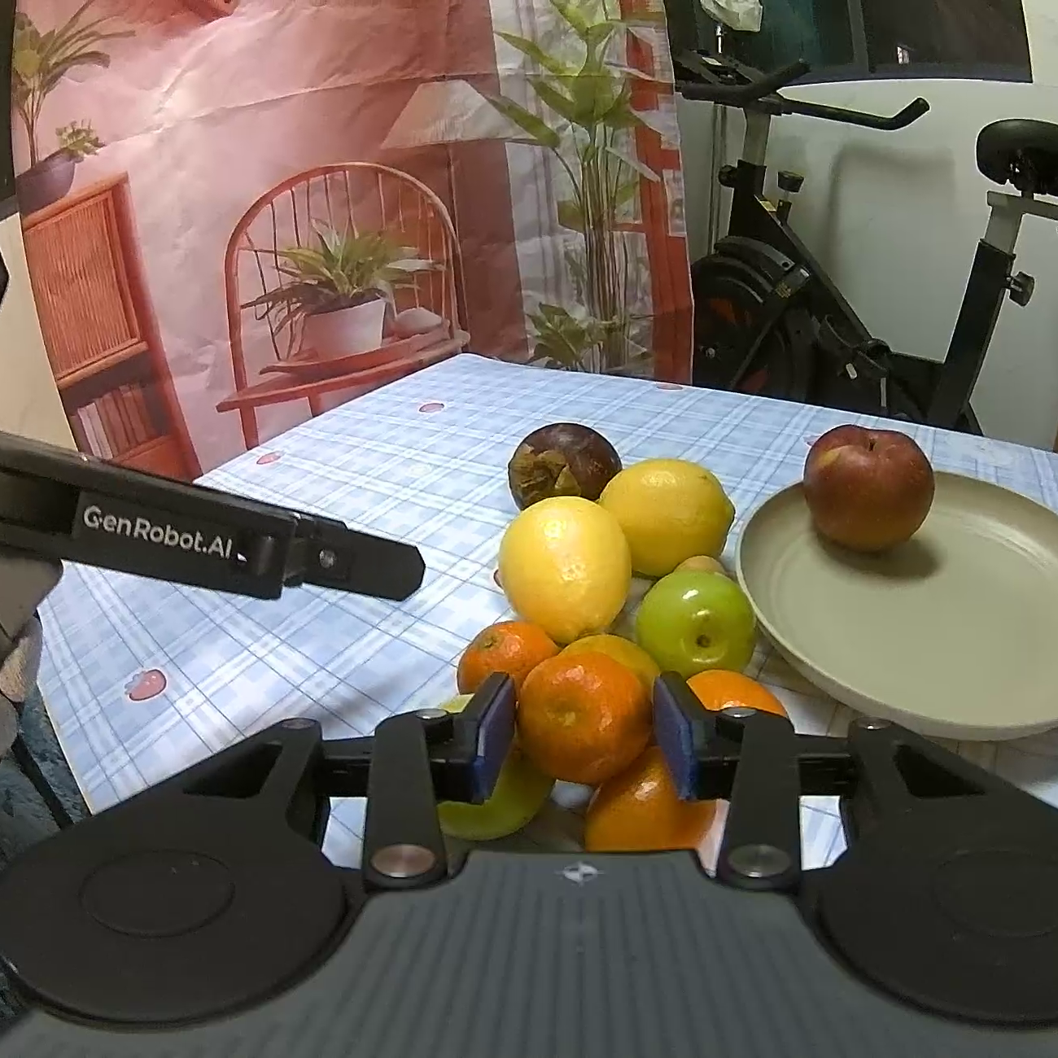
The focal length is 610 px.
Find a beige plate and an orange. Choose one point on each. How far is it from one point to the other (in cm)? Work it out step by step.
Beige plate: at (993, 626), depth ≈ 22.4 cm
Orange: at (582, 706), depth ≈ 13.4 cm
Gap across the image ≈ 18.3 cm
Depth gap = 22.4 - 13.4 = 9.0 cm
Total distance = sqrt(gap across the image^2 + depth gap^2) = sqrt(18.3^2 + 9.0^2) = 20.4 cm
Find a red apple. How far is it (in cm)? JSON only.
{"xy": [867, 483], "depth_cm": 25.3}
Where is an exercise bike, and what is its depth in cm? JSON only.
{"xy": [776, 328], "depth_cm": 113.7}
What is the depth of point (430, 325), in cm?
98.2
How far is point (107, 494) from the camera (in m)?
0.091
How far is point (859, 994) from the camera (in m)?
0.036
